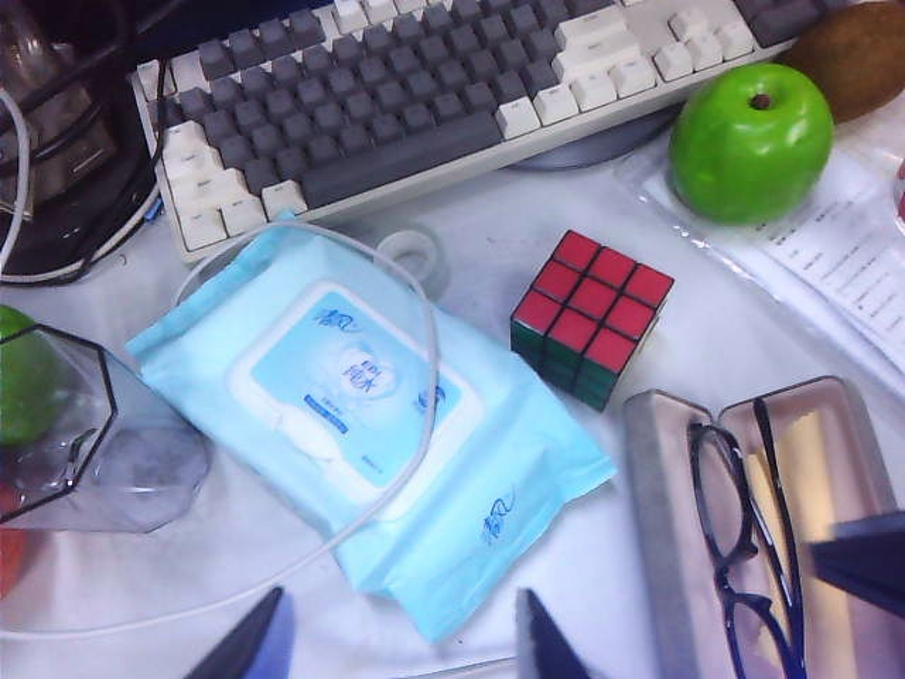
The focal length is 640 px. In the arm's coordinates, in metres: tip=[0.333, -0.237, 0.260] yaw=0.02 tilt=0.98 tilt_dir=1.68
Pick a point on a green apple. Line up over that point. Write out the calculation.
Green apple: pixel (750, 143)
Going straight down, the gripper lands at: (504, 647)
Error right in the picture ≈ 0.126 m
Error up in the picture ≈ 0.221 m
Picture right, in the arm's axes = (cos(yaw), sin(yaw)) = (cos(0.02), sin(0.02)) = (1.000, 0.020)
Picture up, in the arm's axes = (-sin(yaw), cos(yaw)) = (-0.020, 1.000)
Move = error right × picture right + error up × picture up = 0.126 × (1.000, 0.020) + 0.221 × (-0.020, 1.000) = (0.122, 0.224) m
Goal = tip + move = (0.333, -0.237) + (0.122, 0.224) = (0.455, -0.013) m
Distance to move = √(0.122² + 0.224²) = 0.255 m
Lined up to begin with (within 0.02 m)? 0.255 ≥ 0.02, so no
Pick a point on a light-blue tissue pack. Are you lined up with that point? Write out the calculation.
Light-blue tissue pack: pixel (354, 423)
Going straight down, the gripper lands at: (504, 647)
Error right in the picture ≈ -0.066 m
Error up in the picture ≈ 0.091 m
Picture right, in the arm's axes = (cos(yaw), sin(yaw)) = (cos(0.02), sin(0.02)) = (1.000, 0.020)
Picture up, in the arm's axes = (-sin(yaw), cos(yaw)) = (-0.020, 1.000)
Move = error right × picture right + error up × picture up = -0.066 × (1.000, 0.020) + 0.091 × (-0.020, 1.000) = (-0.068, 0.090) m
Goal = tip + move = (0.333, -0.237) + (-0.068, 0.090) = (0.265, -0.147) m
Distance to move = √((-0.068)² + 0.090²) = 0.113 m
Lined up (within 0.02 m)? 0.113 ≥ 0.02, so no
